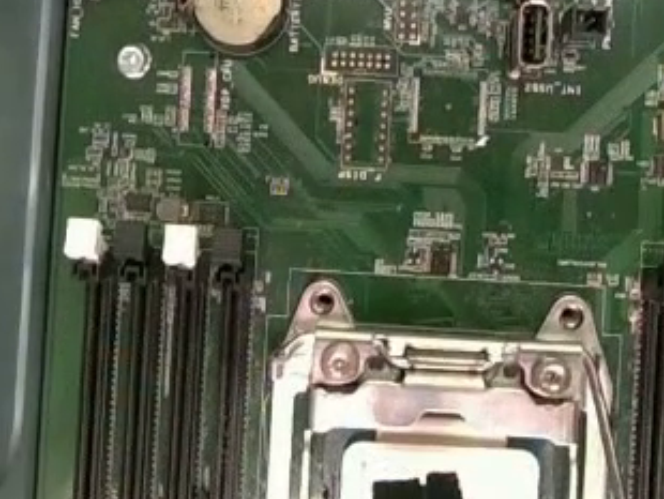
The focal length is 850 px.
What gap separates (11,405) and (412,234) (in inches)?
3.73

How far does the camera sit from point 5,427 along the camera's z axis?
7.38 inches

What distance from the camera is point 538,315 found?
0.19 m

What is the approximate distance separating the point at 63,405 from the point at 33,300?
2.5cm

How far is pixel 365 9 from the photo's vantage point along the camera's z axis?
190 millimetres

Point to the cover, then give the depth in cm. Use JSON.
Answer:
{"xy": [429, 386], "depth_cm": 18.8}

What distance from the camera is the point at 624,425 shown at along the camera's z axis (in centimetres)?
19.1

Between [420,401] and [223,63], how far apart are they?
87 millimetres

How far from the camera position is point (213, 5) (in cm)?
18.6

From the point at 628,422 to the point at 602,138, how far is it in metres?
0.06

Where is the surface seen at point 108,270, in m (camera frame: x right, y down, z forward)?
(-0.048, 0.004, 0.187)

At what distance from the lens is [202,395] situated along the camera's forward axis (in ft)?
0.64

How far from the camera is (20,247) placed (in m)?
0.19

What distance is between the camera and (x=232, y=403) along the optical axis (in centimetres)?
19.5

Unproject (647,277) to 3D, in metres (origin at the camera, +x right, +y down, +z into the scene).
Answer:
(0.071, 0.006, 0.189)
